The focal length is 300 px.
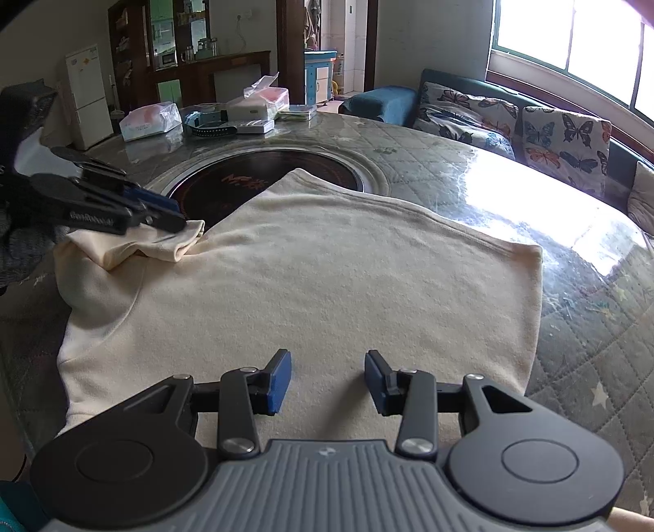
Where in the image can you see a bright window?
(572, 45)

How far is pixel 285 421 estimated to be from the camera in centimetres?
14.1

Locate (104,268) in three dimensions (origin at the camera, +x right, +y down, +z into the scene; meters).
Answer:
(-0.200, -0.014, 0.213)

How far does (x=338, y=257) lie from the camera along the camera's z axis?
0.227 metres

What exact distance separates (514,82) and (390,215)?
2299 millimetres

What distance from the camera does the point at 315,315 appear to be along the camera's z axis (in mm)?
188

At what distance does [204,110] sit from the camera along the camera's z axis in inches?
24.94

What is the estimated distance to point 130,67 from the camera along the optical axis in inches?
114.47

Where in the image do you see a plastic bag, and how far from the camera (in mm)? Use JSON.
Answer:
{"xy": [151, 119], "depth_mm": 492}

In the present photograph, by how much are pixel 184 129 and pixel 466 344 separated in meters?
0.571

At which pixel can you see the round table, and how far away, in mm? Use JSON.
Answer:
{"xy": [572, 327], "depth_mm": 187}

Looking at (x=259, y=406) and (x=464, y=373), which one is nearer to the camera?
(x=259, y=406)

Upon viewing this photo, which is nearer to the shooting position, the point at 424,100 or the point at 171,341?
the point at 171,341

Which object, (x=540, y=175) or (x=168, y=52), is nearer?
(x=540, y=175)

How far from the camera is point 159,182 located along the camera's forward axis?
345mm

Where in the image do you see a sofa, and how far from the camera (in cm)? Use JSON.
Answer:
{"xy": [519, 101], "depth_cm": 131.8}

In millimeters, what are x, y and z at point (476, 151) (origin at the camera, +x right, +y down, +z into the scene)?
(262, -238, 457)

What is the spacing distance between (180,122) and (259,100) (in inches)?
9.45

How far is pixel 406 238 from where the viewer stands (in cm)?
24.5

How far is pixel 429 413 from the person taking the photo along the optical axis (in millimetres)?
68

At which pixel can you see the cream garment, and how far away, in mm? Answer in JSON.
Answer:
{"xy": [327, 278], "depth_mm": 212}

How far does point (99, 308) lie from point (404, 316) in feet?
0.745
